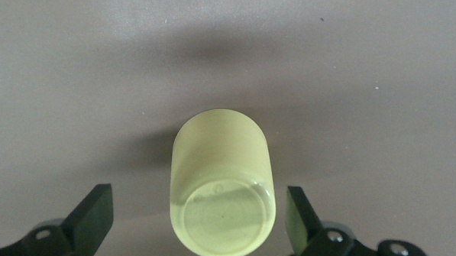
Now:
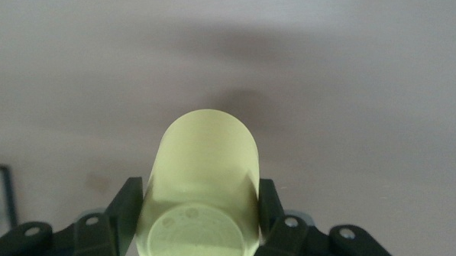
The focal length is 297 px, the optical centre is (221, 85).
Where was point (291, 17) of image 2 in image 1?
[64, 95]
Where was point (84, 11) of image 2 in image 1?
out of view
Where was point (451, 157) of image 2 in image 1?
[338, 198]
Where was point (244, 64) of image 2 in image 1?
[34, 172]
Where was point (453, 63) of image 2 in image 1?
[288, 86]
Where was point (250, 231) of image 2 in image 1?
moved
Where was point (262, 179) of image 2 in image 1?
on the gripper
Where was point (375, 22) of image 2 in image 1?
[171, 68]
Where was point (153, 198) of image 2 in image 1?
moved
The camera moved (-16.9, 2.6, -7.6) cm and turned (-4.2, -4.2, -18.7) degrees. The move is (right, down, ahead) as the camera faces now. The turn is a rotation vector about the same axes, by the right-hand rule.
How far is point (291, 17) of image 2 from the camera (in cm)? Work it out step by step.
Match in image 1: (64, 95)
Lens distortion: small
Without the rotation = (64, 95) rotated by (4.2, 4.2, 18.7) degrees = (98, 28)
Disparity in x = 98 - 291 = -193 px
Pixels from centre = 98 - 221 = -123 px
Depth = (focal length * move right - pixels from centre * move ahead) / disparity = (297 * (-16.9) - (-123) * (-7.6)) / (-193) = (-5019.3 - 934.8) / (-193) = -5954.1 / (-193) = 30.9 cm
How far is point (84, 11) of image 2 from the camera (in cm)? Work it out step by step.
Match in image 1: out of view, so can't triangulate
Estimated depth ~ 33.1 cm
